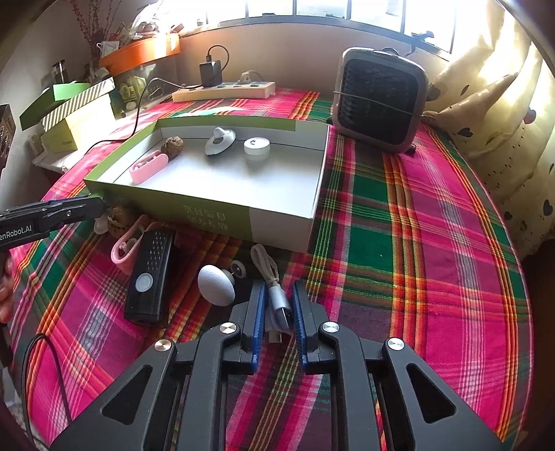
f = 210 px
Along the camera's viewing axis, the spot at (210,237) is sixteen centimetres out.
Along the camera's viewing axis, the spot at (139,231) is fourteen centimetres out.
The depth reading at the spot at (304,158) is twenty-two centimetres.
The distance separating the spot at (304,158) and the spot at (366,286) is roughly fifteen centimetres.
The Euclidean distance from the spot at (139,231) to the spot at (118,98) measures sixty-six centimetres.
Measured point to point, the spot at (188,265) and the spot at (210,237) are three centimetres apart.
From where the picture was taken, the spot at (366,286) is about thirteen centimetres away.
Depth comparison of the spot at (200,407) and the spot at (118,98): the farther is the spot at (118,98).
